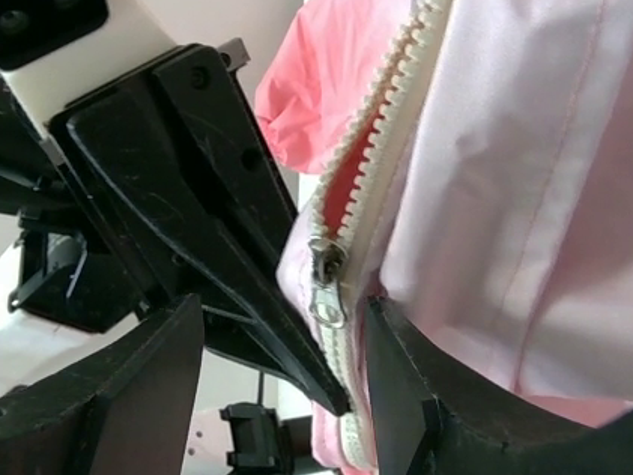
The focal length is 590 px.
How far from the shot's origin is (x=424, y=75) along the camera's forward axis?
13.3 centimetres

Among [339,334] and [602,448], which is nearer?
[602,448]

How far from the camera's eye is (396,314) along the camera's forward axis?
0.125 metres

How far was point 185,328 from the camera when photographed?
0.422ft

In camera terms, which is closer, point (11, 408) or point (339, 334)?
point (11, 408)

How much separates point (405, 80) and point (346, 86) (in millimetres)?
400

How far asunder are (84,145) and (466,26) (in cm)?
12.3

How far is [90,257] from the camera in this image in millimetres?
305

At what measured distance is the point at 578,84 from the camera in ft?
0.378

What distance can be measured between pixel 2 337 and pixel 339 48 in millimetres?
347

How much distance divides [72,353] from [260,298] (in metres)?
0.233

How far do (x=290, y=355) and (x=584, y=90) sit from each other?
11.3 cm

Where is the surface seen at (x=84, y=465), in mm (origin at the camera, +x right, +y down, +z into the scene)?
(-28, 28, 72)

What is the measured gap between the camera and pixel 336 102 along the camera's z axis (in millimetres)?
565

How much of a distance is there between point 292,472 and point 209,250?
1.682 ft

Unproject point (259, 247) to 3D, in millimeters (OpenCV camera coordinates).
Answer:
(-18, 3, 191)

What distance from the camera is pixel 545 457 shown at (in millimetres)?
43

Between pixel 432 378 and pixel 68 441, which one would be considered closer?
pixel 68 441

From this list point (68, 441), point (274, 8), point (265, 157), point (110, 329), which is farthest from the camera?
point (274, 8)

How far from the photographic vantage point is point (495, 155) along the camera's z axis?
126mm

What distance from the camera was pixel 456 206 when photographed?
5.24 inches

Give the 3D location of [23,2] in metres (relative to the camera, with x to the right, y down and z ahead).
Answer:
(-0.086, -0.069, 0.170)

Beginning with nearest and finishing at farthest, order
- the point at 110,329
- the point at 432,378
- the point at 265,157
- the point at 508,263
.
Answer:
1. the point at 432,378
2. the point at 508,263
3. the point at 265,157
4. the point at 110,329
